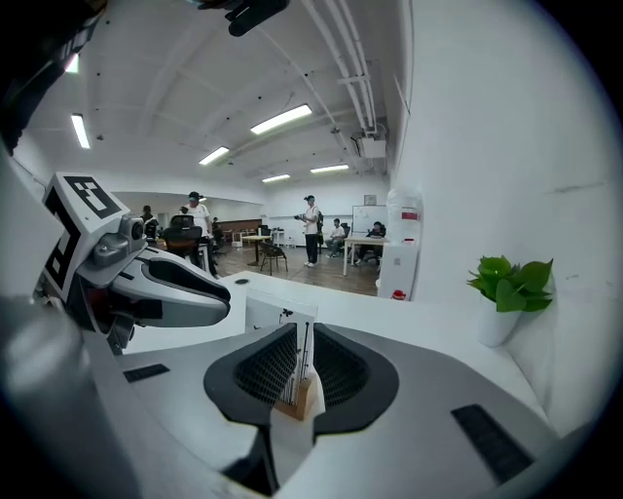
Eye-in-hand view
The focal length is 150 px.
**How far does the point at column 278, row 201 lie from the point of view of this shot? Answer in a sentence.**
The camera is separated from the point at column 278, row 201 by 5.40 metres.

**Report the depth value at the point at column 252, row 219. Answer in a sentence.**
Along the camera's viewing axis, the point at column 252, row 219 is 5.02 metres out.

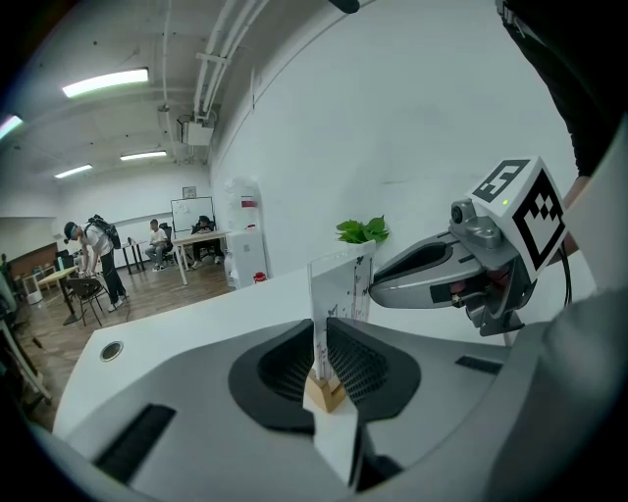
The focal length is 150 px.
**How far does the point at column 224, row 303 lie from the point of view of this shot? Answer in a sentence.**
The camera is separated from the point at column 224, row 303 by 0.34 metres.

**Report the depth value at the point at column 387, row 243. Answer in a sentence.**
Along the camera's viewing axis, the point at column 387, row 243 is 0.51 metres out.

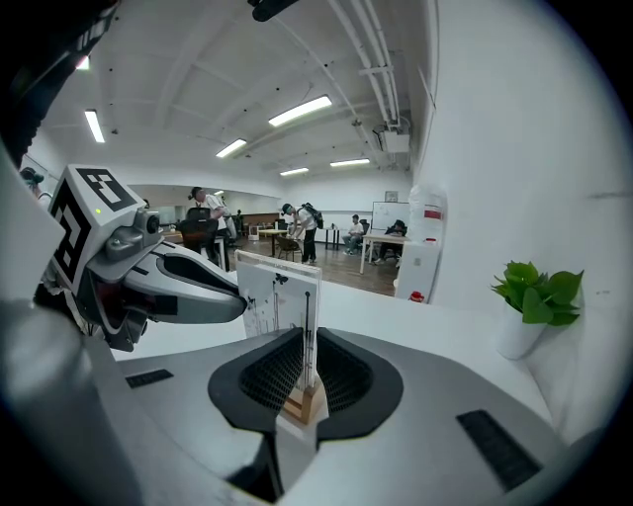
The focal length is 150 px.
**How far does the point at column 427, row 320 lie from the point of view of this shot? Answer in a sentence.**
The camera is separated from the point at column 427, row 320 by 0.30 metres.

**Report the depth value at the point at column 288, row 241. Answer in a sentence.**
Along the camera's viewing axis, the point at column 288, row 241 is 2.88 metres out.

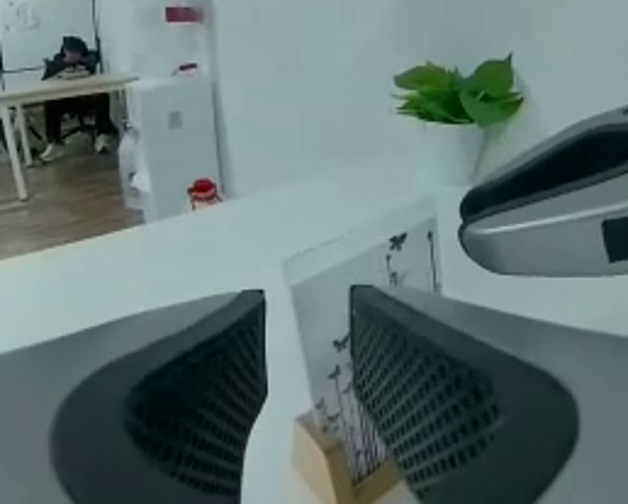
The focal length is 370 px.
**How far does the point at column 113, row 208 lie from the point of view of this shot? Answer in a sentence.**
The camera is separated from the point at column 113, row 208 by 2.06 metres.

**Report the depth value at the point at column 612, row 142. Answer in a sentence.**
Along the camera's viewing axis, the point at column 612, row 142 is 0.14 metres out.

